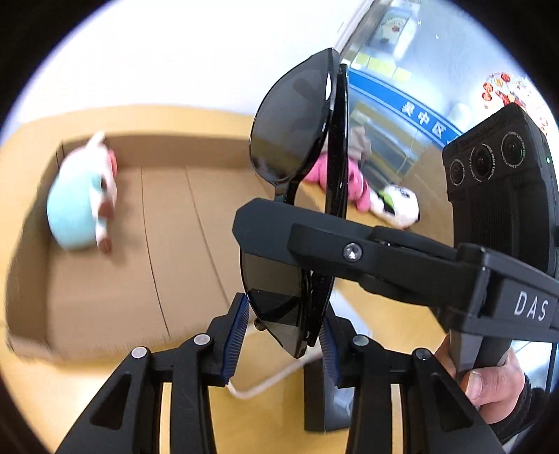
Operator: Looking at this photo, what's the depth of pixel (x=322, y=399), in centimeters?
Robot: 18.5 cm
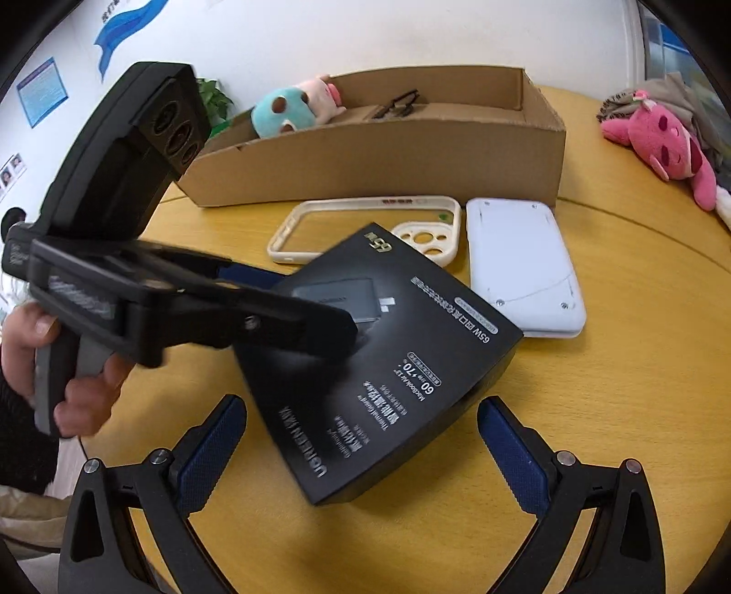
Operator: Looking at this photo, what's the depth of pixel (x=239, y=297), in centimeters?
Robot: 8.2 cm
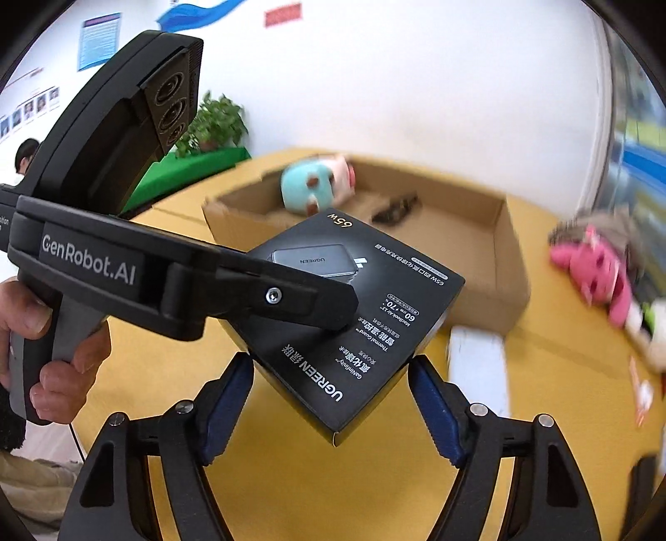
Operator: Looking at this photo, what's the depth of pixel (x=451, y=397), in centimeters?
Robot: 8.0 cm
